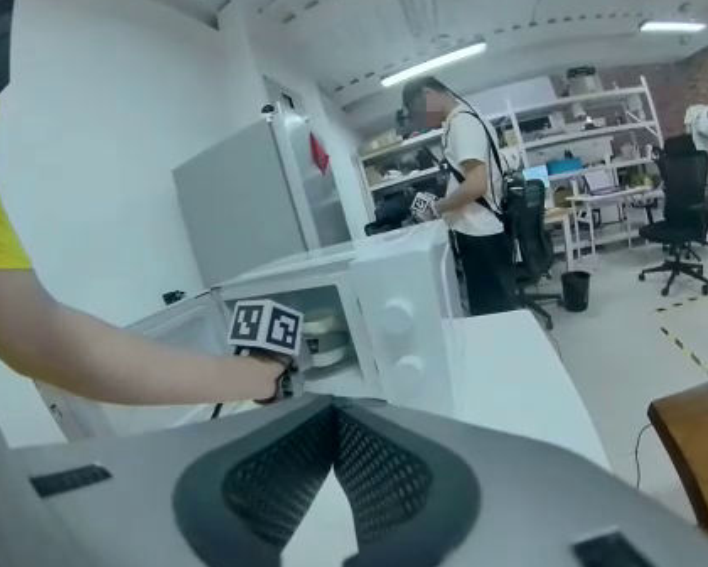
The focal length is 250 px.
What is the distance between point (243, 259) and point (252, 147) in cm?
39.8

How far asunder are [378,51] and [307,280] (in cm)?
320.2

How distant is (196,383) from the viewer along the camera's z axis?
26.8 cm

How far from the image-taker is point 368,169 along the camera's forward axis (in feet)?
10.796

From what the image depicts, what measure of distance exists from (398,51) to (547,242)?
261.7cm

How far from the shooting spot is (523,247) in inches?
60.35

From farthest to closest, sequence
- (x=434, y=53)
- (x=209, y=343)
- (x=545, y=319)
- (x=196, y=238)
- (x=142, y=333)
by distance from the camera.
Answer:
(x=434, y=53)
(x=545, y=319)
(x=196, y=238)
(x=209, y=343)
(x=142, y=333)

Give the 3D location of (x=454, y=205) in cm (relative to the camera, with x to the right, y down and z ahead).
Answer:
(45.5, -35.0, 108.4)

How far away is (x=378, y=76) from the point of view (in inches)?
107.88

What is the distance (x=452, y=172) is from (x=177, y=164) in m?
1.270

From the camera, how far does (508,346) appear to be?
0.458m

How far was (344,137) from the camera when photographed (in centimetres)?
299.3

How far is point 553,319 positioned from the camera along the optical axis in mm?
1700

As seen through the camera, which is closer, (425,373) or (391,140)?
(425,373)

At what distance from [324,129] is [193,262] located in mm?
1640

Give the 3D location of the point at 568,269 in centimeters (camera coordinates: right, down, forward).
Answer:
(177.6, -10.0, 177.1)

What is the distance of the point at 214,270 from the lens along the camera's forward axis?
92.2cm

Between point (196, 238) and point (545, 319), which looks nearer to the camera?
point (196, 238)

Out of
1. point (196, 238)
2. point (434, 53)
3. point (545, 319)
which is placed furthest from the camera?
point (434, 53)

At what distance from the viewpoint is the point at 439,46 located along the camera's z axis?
7.447 ft

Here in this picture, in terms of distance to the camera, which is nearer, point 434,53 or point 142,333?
point 142,333

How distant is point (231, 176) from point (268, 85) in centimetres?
102.6

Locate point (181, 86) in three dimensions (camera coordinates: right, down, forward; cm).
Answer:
(-91.0, -104.7, 96.4)
